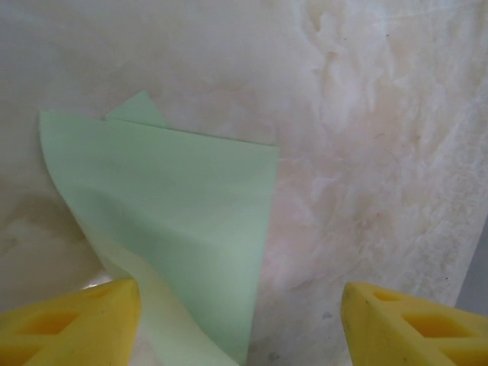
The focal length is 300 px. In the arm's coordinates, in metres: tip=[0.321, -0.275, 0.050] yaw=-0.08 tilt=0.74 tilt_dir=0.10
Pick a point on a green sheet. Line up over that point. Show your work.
Green sheet: at (170, 205)
Going straight down, the gripper lands at: (186, 252)
Offset right in the image ≈ -0.005 m
Offset up in the image ≈ 0.022 m
Image right, in the arm's axes = (cos(yaw), sin(yaw)) = (cos(-0.08), sin(-0.08)) = (0.997, -0.080)
Image up, in the arm's axes = (-sin(yaw), cos(yaw)) = (0.080, 0.997)
Move = offset right · image right + offset up · image up = -0.005 · (0.997, -0.080) + 0.022 · (0.080, 0.997) = (-0.003, 0.022) m
Target = tip + move = (0.321, -0.275) + (-0.003, 0.022) = (0.318, -0.253) m
Distance to move = √((-0.003)² + 0.022²) = 0.022 m
Lined up to begin with (within 0.02 m)? 0.022 ≥ 0.02, so no
